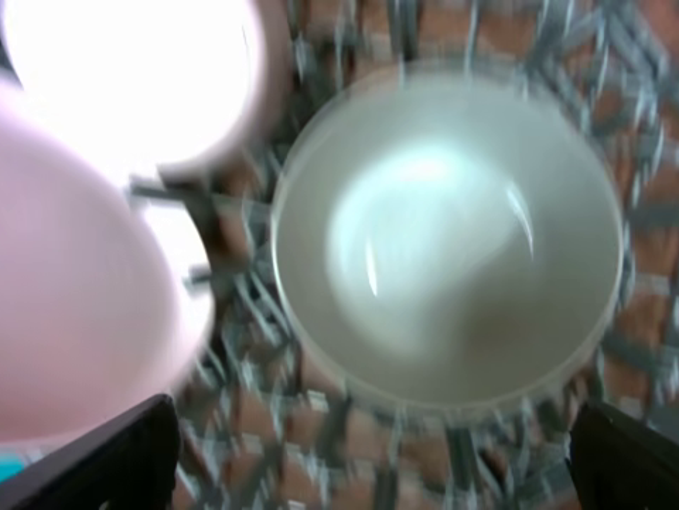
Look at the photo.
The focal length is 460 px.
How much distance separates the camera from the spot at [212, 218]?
about 307mm
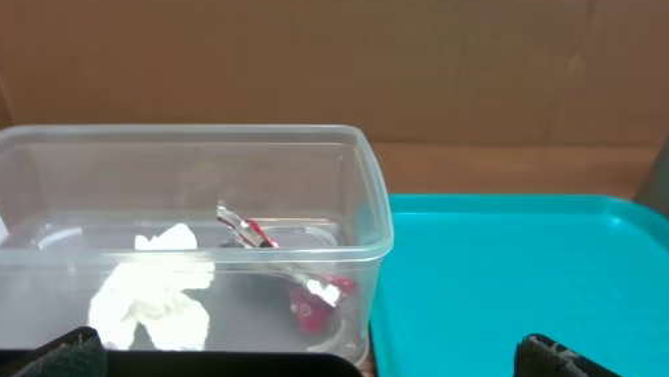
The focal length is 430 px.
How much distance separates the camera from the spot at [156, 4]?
about 534mm
